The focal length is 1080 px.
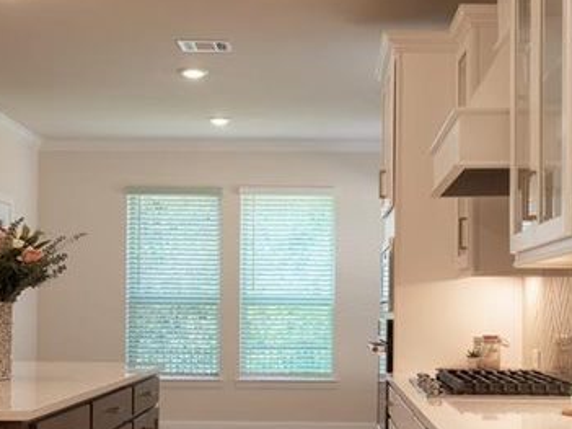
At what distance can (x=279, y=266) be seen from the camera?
917 centimetres

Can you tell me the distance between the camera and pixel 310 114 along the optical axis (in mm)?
7999

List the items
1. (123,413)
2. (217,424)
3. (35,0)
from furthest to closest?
(217,424) > (35,0) > (123,413)

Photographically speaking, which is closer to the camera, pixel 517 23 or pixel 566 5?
pixel 566 5

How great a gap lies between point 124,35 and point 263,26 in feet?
2.51

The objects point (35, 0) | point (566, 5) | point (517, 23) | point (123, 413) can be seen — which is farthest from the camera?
point (35, 0)

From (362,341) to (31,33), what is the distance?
4.31m

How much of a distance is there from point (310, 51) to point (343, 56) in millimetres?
206

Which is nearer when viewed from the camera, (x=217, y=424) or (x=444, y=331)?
(x=444, y=331)

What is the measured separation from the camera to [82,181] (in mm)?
9308

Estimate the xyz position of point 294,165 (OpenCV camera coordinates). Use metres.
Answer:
(0.07, -0.41, 9.20)

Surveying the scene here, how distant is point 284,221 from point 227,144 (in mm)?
805

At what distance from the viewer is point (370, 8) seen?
526 centimetres

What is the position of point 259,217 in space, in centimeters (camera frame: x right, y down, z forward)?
(-22, 3, 921)

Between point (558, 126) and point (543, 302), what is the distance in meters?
1.91

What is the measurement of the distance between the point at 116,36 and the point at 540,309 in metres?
2.76

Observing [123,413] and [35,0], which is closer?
[123,413]

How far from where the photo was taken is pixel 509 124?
315 cm

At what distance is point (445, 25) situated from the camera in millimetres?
5556

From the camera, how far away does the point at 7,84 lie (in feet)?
23.2

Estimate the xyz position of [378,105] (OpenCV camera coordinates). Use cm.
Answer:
(65, -76, 761)

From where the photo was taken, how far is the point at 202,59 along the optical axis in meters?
6.32

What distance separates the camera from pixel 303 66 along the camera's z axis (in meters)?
6.42
